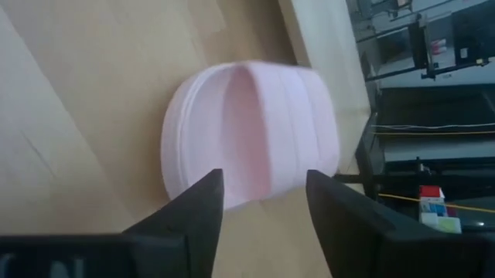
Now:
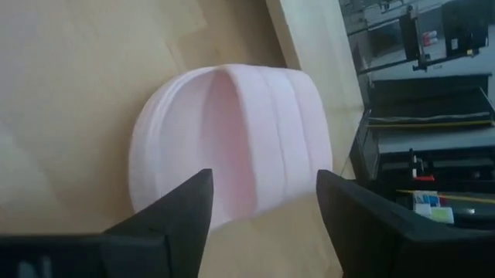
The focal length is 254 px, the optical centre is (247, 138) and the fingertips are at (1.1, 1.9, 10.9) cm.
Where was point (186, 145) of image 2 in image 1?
[209, 135]
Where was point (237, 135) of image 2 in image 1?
[255, 126]
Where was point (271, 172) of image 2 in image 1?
[284, 162]
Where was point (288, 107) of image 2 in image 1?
[300, 103]
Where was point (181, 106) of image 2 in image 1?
[205, 100]
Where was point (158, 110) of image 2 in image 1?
[185, 103]
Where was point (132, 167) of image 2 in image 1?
[163, 155]
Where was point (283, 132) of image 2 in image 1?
[296, 125]
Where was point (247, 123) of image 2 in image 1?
[265, 115]
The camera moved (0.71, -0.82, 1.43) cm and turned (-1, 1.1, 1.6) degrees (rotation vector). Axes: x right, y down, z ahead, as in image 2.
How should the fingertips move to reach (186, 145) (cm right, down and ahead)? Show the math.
Match in image 1: (209, 135)
Lens distortion: small
Corrected for the turn = (209, 135) rotated by (1, -1.1, -1.6) degrees = (204, 132)
Shift in x = 204 − 186 = 18 px
Pixels from centre = 204 − 247 = -43 px
Depth = (focal length × move right − pixels from centre × move ahead) ÷ shift = (254 × 0.71 − (-43) × 1.43) ÷ 18 = (180.34 − (-61.49)) ÷ 18 = 241.83 ÷ 18 = 13.4 cm
Right of the camera = (x − centre x) × depth ÷ focal length = (186 − 247) × 13.4 ÷ 254 = -3.2 cm
Down from the camera = (y − centre y) × depth ÷ focal length = (145 − 138) × 13.4 ÷ 254 = 0.4 cm
From the fingertips = (right, down, depth) − fingertips = (-3.2, 0.4, 13.4) − (1.1, 1.9, 10.9) = (-4.3, -1.5, 2.5) cm
Between the fingers? no
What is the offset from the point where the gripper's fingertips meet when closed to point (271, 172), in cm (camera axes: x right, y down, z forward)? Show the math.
Match in image 1: (284, 162)
Lens distortion: small
Corrected for the turn = (284, 162) rotated by (1, -1.1, -1.6) degrees = (280, 157)
Shift in y = 157 − 172 = -15 px
Pixels from centre = 157 − 138 = 19 px
Depth = (focal length × move down − pixels from centre × move ahead) ÷ shift = (254 × (-0.82) − 19 × 1.43) ÷ (-15) = (-208.28 − 27.17) ÷ (-15) = -235.45 ÷ (-15) = 15.7 cm
Right of the camera = (x − centre x) × depth ÷ focal length = (271 − 247) × 15.7 ÷ 254 = 1.5 cm
Down from the camera = (y − centre y) × depth ÷ focal length = (172 − 138) × 15.7 ÷ 254 = 2.1 cm
From the fingertips = (right, down, depth) − fingertips = (1.5, 2.1, 15.7) − (1.1, 1.9, 10.9) = (0.4, 0.2, 4.8) cm
Between the fingers? no
